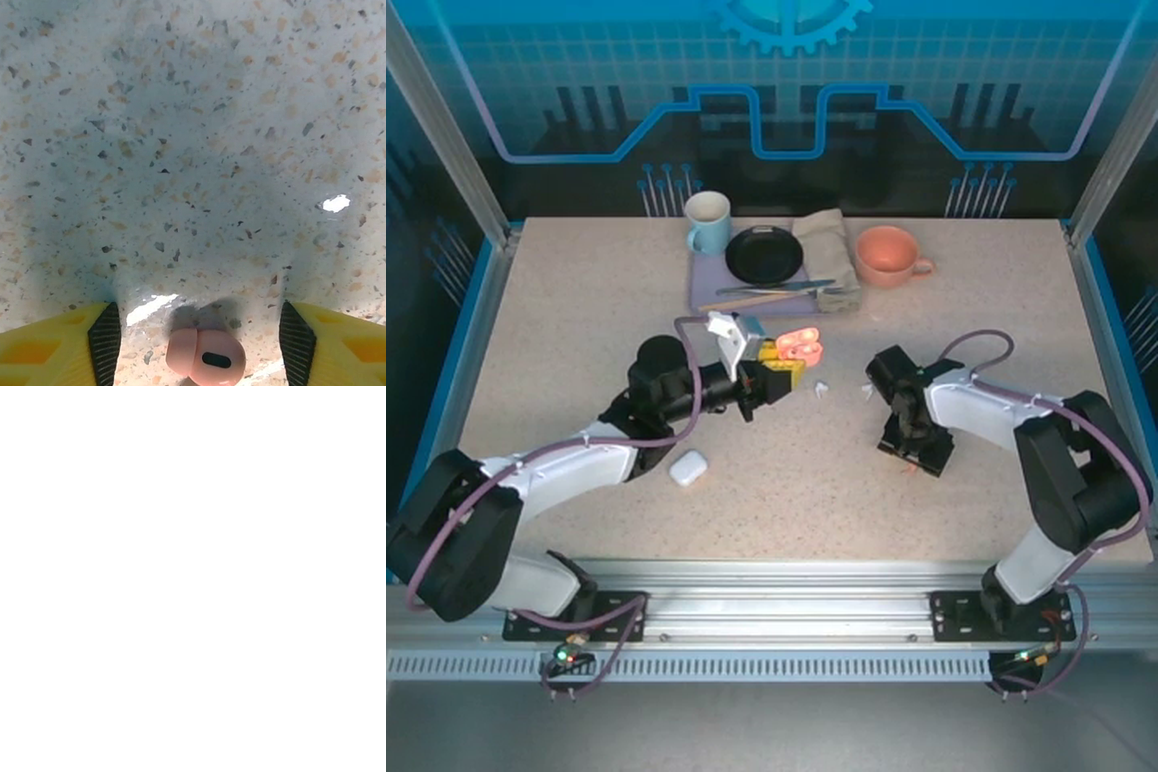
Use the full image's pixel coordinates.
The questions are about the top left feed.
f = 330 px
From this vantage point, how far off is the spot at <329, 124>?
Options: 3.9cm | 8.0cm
8.0cm
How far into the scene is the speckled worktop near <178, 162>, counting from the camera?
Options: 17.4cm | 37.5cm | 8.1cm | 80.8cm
8.1cm
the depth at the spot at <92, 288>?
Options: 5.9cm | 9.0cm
9.0cm
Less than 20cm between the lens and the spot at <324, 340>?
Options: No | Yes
Yes
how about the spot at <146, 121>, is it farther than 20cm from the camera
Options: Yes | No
No
